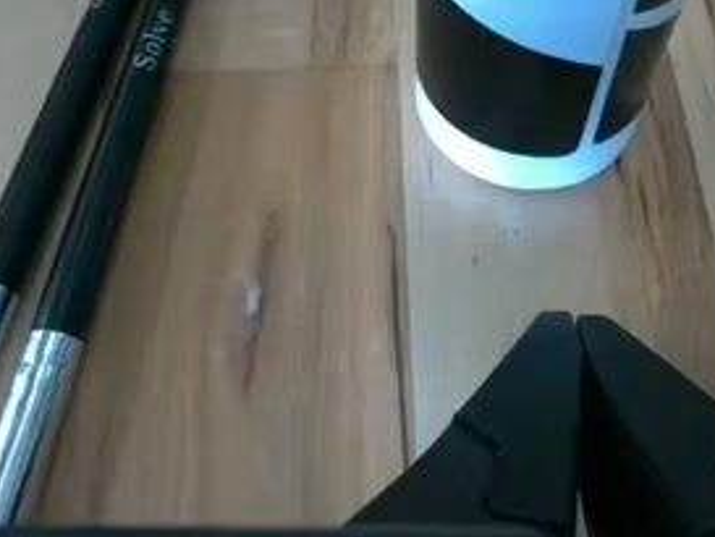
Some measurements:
Depth to the surface at [569, 9], please. In m, please. Just the number.
0.088

Of the surface at [365, 446] and the surface at [383, 517], which lies nearer to the camera?
surface at [383, 517]

Which is nearer to the camera, would you say: the surface at [202, 37] or the surface at [559, 326]?
surface at [559, 326]

The surface at [449, 1] and the surface at [113, 289]: which of them is farther from the lens?
surface at [113, 289]

Compute the norm of the vector from the surface at [569, 9] to the surface at [202, 37]. In m, please. Just the number.
0.069

